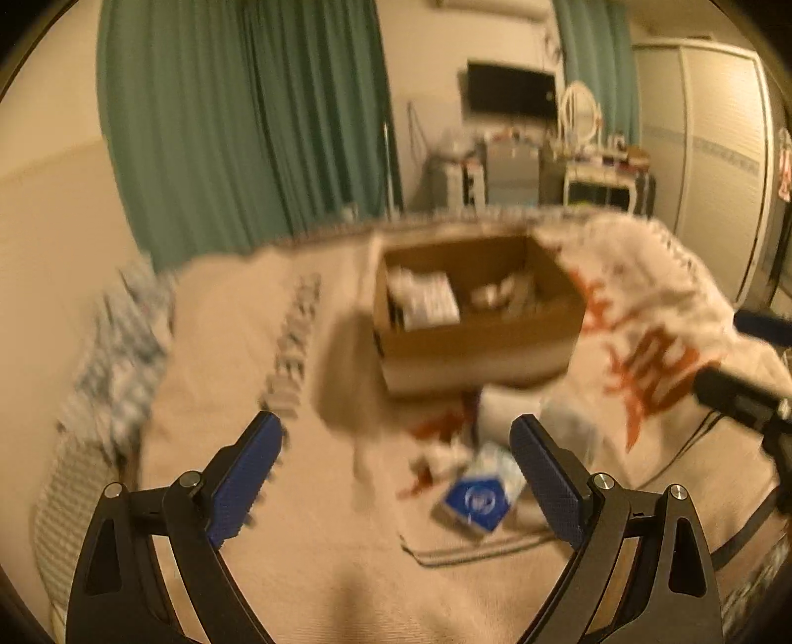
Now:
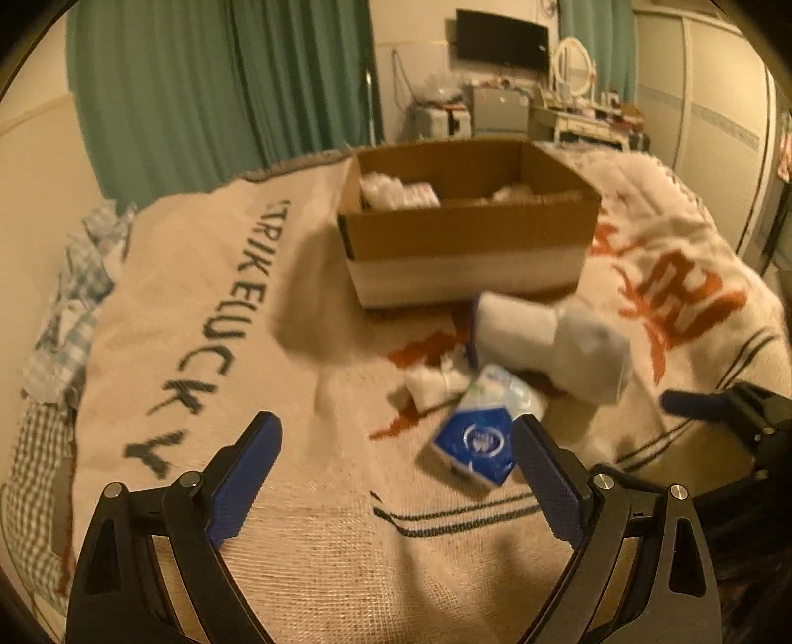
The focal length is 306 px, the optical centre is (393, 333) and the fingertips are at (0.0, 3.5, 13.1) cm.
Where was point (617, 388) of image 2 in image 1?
[583, 462]
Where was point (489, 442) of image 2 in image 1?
[484, 499]
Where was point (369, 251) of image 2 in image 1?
[396, 352]
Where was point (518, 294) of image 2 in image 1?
[515, 382]
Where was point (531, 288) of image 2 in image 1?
[526, 375]
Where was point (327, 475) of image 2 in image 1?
[367, 525]
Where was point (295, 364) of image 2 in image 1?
[335, 436]
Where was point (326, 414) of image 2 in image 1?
[363, 478]
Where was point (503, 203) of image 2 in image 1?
[504, 311]
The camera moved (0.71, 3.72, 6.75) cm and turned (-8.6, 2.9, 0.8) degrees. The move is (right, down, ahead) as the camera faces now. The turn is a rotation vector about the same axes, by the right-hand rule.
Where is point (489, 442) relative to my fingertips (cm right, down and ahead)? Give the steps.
Same point in image 1: (484, 499)
Lens distortion: too large to triangulate
Estimated depth ~ 17.3 cm
Right of the camera ~ 5.9 cm
Down from the camera ~ 6.7 cm
From the fingertips = (right, down, depth) - fingertips = (5.9, 6.7, 17.3) - (0.0, 3.5, 13.1) = (5.9, 3.2, 4.2) cm
Between the fingers? no
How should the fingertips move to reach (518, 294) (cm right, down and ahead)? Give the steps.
Same point in image 1: (515, 382)
Lens distortion: too large to triangulate
Estimated depth ~ 25.3 cm
Right of the camera ~ 11.0 cm
Down from the camera ~ -3.5 cm
From the fingertips = (right, down, depth) - fingertips = (11.0, -3.5, 25.3) - (0.0, 3.5, 13.1) = (11.0, -7.0, 12.2) cm
Between the fingers? no
